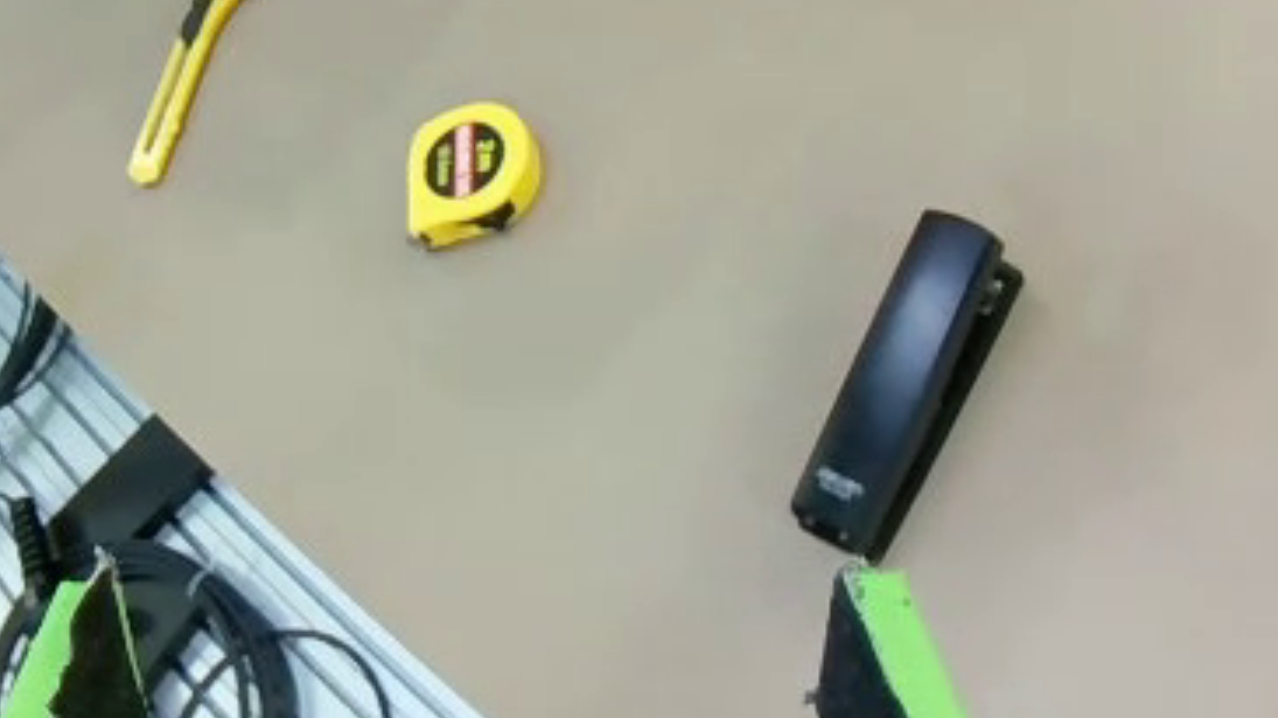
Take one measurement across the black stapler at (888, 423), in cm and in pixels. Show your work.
True size ≈ 11.5 cm
Edges: (832, 543), (982, 227)
Size in the image = √((982 − 832)² + (543 − 227)²) = 350 px
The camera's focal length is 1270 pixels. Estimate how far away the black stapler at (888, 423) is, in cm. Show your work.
Depth = focal length × true size / size in the image = 1270 × 11.5 / 350 = 41.7 cm
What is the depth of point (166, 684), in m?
0.682
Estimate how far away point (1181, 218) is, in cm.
41.0
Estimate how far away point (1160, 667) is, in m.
0.346
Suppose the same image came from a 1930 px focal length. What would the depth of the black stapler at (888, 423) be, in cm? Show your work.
Depth = focal length × true size / size in the image = 1930 × 11.5 / 350 = 63.4 cm
